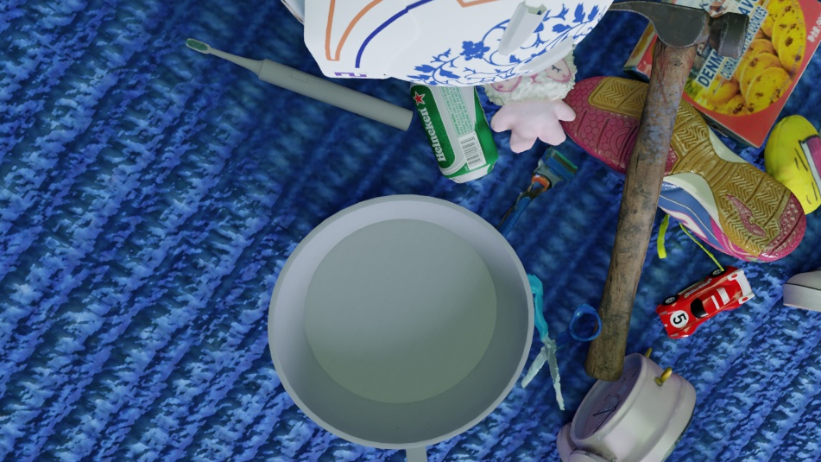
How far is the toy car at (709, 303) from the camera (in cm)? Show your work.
Edge pixels: (663, 325), (746, 277)
Physical span parallel to the image plane ≈ 9.2 cm
Span in pixels = sqrt((746 - 663)^2 + (325 - 277)^2) = 96 px
Focal length ≈ 790 px
Distance from the camera = focal length * physical span / span in pixels = 790 * 9.2 / 96 = 75.7 cm
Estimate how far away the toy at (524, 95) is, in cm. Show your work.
Edge pixels: (571, 46), (513, 151)
Physical span parallel to the image plane ≈ 10.2 cm
Span in pixels = sqrt((571 - 513)^2 + (151 - 46)^2) = 120 px
Distance from the camera = focal length * physical span / span in pixels = 790 * 10.2 / 120 = 67.1 cm
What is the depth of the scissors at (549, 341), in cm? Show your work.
Edge pixels: (597, 313), (557, 403)
Physical span parallel to the image plane ≈ 8.8 cm
Span in pixels = sqrt((597 - 557)^2 + (403 - 313)^2) = 98 px
Distance from the camera = focal length * physical span / span in pixels = 790 * 8.8 / 98 = 70.9 cm
